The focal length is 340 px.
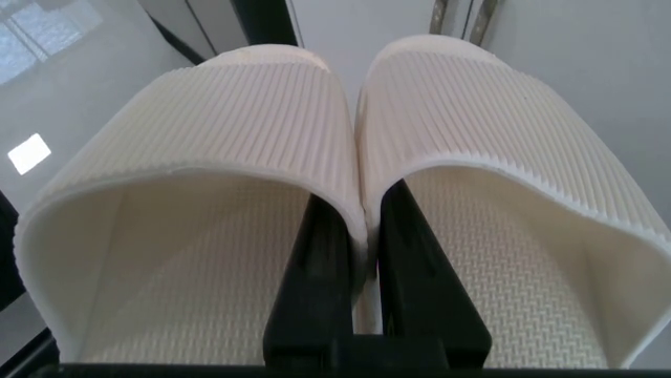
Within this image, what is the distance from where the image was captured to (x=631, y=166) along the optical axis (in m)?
0.316

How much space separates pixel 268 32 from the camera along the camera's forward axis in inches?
28.98

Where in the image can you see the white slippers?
(262, 200)

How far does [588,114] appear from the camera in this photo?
0.309m
